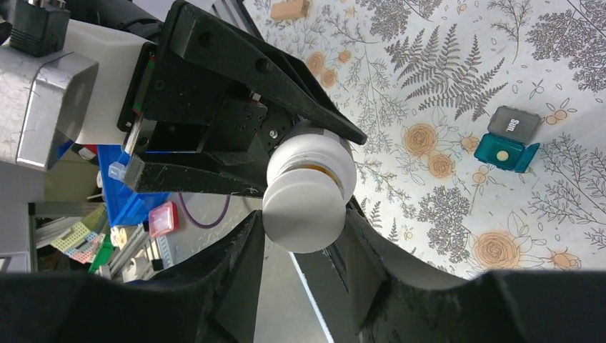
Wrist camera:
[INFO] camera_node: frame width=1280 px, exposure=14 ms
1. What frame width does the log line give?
1280 px
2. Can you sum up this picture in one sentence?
A black gripper holds a rounded white object next to a surface with a fern and flower pattern, with a small teal and grey item lying on it and clutter in the background.
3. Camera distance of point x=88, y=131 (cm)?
approximately 15 cm
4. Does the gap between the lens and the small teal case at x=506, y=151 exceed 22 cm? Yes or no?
yes
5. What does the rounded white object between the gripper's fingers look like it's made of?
It looks like smooth, shiny plastic.
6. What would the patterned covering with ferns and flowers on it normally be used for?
Covering and protecting a table
